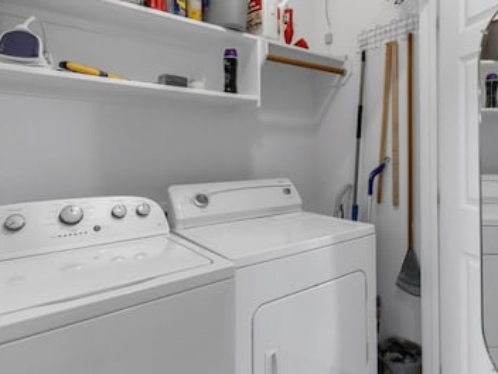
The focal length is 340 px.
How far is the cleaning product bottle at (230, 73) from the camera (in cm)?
188.6
